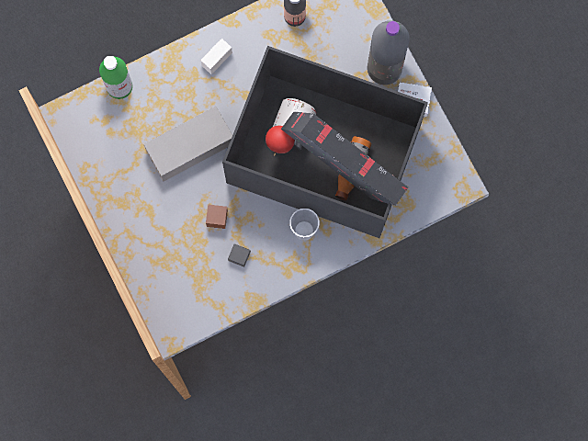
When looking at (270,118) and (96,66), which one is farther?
(96,66)

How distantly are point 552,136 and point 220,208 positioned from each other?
4.787 feet

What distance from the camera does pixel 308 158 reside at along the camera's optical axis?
3722 mm

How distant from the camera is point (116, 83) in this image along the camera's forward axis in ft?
11.890

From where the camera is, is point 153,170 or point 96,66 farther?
point 96,66

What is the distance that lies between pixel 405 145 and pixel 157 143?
0.610m

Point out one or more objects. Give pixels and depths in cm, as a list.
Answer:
- box (188,143): 366.8 cm

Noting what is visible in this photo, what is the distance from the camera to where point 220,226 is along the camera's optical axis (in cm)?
366.7

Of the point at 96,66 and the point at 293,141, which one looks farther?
the point at 96,66

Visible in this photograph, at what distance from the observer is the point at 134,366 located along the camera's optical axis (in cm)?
456.1

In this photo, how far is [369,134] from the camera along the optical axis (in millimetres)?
3734

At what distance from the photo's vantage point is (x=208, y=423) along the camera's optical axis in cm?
452.7

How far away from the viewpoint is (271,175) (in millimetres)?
3713

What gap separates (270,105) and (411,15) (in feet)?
3.869

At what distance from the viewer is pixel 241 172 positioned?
353.0 cm

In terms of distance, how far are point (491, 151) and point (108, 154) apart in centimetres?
144.7

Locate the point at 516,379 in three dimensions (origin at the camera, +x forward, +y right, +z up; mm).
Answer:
(4554, 671, -480)

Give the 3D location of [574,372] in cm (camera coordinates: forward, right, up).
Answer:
(455.9, 84.7, -45.9)
